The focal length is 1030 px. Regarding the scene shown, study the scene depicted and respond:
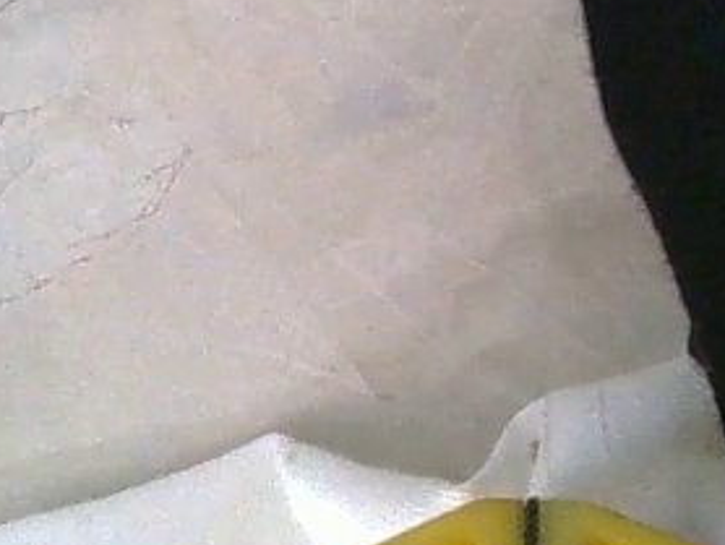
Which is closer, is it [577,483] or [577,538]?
[577,538]

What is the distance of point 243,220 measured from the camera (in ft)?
0.44

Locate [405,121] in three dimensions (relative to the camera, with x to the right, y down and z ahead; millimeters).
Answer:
(5, -18, 124)

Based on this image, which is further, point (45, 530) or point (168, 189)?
point (45, 530)

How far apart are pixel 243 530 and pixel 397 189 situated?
0.05 meters

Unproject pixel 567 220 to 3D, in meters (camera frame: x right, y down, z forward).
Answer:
(0.024, -0.006, 0.120)

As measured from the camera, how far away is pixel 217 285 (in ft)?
0.46

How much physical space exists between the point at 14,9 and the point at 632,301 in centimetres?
8.9

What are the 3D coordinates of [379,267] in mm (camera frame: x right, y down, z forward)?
(2, -1, 130)

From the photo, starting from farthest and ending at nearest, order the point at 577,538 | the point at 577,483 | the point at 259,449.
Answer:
the point at 259,449, the point at 577,483, the point at 577,538

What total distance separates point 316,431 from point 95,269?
0.04 m

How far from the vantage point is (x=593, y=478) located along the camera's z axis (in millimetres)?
121

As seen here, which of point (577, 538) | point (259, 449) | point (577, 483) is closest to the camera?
point (577, 538)

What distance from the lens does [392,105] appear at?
4.89 inches

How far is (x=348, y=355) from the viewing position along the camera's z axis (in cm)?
13.5

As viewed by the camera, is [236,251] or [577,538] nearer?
[577,538]

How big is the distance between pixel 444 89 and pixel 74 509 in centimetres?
8.2

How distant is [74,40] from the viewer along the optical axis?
0.453ft

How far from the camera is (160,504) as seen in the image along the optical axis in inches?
5.94

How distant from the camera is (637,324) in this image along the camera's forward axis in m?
0.12

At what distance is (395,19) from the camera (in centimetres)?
12.2

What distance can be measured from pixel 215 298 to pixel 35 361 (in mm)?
30
